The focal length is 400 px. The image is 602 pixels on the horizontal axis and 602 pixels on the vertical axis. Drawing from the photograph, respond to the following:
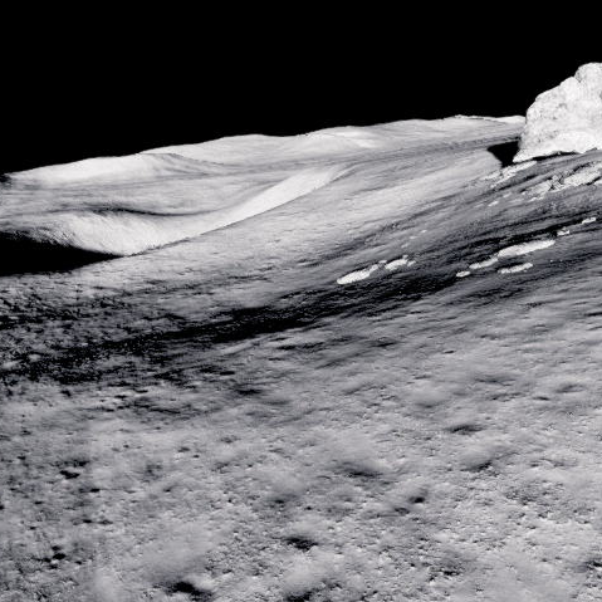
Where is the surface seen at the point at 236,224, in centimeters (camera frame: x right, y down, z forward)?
(-935, -1082, 5736)

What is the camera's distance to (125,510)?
362 inches

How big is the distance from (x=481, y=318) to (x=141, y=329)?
20559mm

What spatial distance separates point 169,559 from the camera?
7592 millimetres

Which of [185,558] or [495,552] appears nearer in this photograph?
[495,552]

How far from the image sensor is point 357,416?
10.4 meters

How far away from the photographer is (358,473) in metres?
8.59

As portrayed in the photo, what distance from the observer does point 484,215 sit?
28645mm

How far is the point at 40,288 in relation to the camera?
137 feet

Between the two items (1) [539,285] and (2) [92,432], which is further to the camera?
(1) [539,285]

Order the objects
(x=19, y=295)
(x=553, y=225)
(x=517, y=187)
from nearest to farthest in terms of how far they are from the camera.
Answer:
(x=553, y=225) < (x=517, y=187) < (x=19, y=295)

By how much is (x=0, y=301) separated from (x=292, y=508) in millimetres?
42828

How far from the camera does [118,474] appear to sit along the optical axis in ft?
34.9

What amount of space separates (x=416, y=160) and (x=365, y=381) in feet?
195

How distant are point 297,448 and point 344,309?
978 cm

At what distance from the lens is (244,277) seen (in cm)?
3675

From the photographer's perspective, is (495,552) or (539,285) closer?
(495,552)

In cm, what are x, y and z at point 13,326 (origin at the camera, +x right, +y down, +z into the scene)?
(-2350, 206, 3064)

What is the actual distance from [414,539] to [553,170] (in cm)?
3406

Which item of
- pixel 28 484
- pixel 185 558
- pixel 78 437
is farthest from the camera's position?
pixel 78 437

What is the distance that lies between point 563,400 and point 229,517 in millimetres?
7489

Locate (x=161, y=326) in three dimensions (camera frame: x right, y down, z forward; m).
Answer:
(-9.33, 1.70, 25.91)

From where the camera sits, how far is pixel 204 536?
794 centimetres
